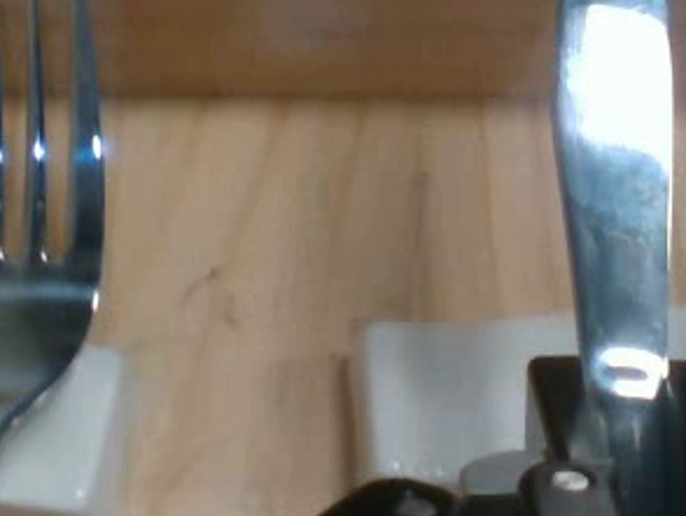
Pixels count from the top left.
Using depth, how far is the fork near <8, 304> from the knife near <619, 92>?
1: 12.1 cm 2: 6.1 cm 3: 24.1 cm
1
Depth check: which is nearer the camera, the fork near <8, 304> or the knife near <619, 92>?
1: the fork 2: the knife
2
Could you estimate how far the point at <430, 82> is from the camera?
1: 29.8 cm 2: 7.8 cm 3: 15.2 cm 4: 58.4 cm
1
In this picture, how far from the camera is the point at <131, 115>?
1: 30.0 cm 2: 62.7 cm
1
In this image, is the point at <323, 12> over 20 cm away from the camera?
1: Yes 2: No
1
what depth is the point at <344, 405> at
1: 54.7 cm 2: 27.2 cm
2
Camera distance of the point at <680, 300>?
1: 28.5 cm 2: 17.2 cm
1
